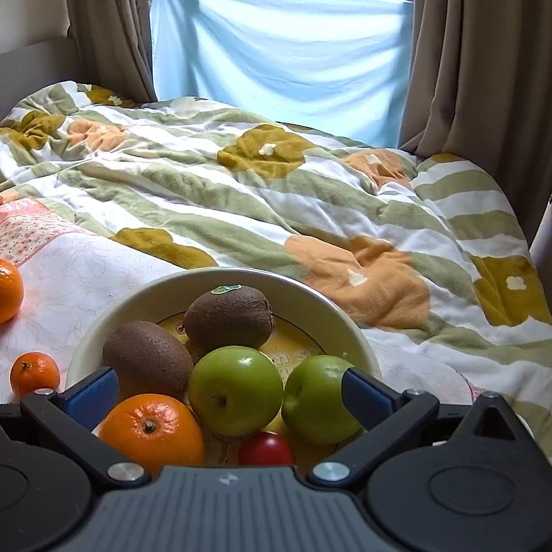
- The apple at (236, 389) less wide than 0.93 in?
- Nope
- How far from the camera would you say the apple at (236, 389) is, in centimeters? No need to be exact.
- About 18 cm
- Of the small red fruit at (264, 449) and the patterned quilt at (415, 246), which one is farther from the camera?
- The patterned quilt
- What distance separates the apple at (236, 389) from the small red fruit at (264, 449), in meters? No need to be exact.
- About 0.04 m
